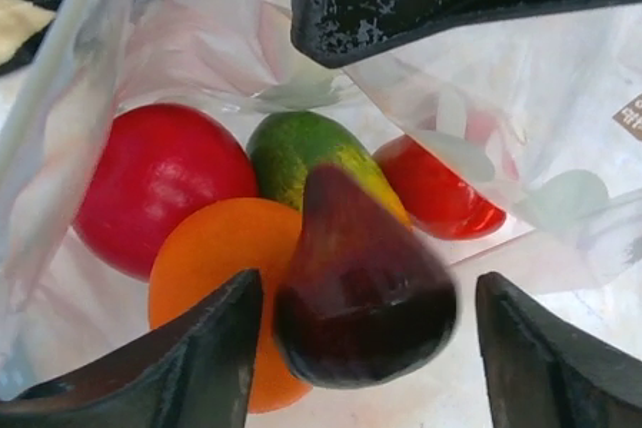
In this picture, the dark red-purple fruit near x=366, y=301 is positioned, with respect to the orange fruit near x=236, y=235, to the right.
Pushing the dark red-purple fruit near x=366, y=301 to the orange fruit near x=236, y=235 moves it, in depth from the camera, farther
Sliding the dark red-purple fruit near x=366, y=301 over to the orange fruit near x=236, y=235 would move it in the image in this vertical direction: up.
